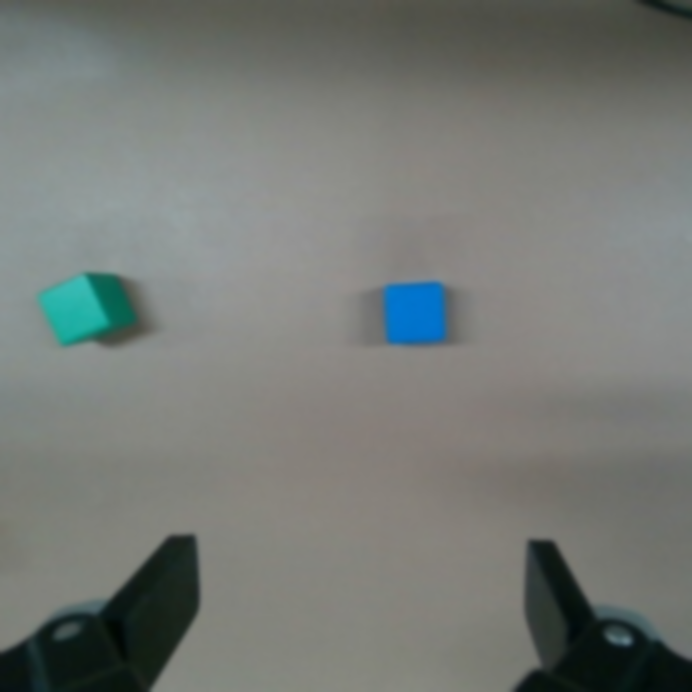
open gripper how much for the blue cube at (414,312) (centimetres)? It measures about 5.5 centimeters.
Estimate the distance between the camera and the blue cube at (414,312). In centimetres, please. Looks like 47.0 centimeters.
